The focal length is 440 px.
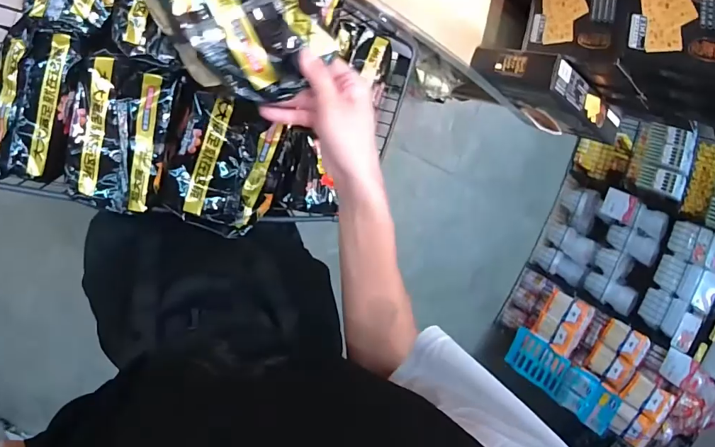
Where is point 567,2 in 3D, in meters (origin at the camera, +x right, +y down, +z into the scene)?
(0.415, -0.373, 0.669)

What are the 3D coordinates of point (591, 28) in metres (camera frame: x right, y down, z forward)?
(0.428, -0.303, 0.626)

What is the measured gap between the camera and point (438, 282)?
204.4cm

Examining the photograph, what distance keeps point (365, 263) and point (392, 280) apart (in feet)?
0.110

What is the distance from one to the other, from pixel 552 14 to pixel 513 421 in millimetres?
701

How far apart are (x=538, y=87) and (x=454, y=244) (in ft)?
4.236

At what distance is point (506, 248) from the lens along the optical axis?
226.4 cm

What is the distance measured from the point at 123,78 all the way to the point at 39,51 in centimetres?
12.0

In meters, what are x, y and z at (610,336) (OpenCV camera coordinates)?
(1.283, 0.601, 1.867)

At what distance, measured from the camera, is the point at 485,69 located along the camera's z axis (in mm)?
828

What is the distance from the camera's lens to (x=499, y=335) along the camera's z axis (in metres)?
2.451

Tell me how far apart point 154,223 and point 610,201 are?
2.243m

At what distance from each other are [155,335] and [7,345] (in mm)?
1016

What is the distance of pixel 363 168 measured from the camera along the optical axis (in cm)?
39.1

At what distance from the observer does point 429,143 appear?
1719 mm

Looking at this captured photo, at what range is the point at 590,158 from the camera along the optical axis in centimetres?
223.7

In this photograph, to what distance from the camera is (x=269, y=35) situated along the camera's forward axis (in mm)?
362

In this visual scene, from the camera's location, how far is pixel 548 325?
2.152 meters
